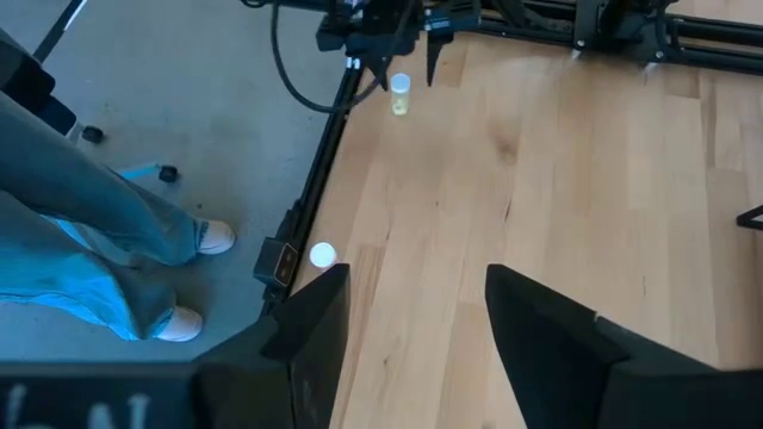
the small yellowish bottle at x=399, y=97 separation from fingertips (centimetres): 43.4
